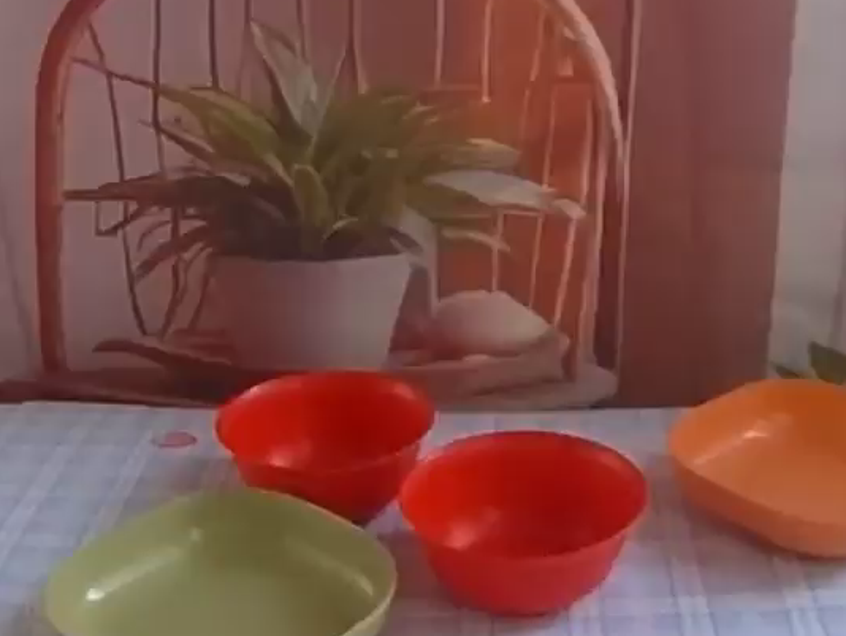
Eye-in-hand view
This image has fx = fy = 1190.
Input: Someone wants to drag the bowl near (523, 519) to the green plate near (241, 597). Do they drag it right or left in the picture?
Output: left
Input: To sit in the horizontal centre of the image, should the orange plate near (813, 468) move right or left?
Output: left
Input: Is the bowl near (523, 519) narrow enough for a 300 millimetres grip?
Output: Yes
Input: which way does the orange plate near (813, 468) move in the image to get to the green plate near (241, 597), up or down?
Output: down
